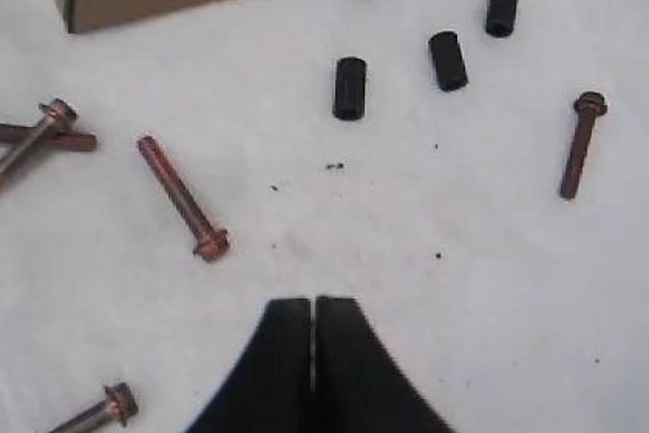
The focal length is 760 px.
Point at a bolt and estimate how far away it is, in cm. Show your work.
Position in the image: (212, 240)
Edge pixels: (137, 149), (221, 256)
Size in pixels = sqrt((221 - 137)**2 + (256 - 149)**2) = 136 px
Physical size ~ 6.6 cm
Distance = focal length * physical size / size in pixels = 760 * 6.6 / 136 = 36.9 cm
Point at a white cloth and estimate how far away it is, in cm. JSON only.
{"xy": [603, 340], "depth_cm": 42.1}
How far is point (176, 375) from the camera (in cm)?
34.1
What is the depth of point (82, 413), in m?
0.318
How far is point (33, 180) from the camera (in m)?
0.352
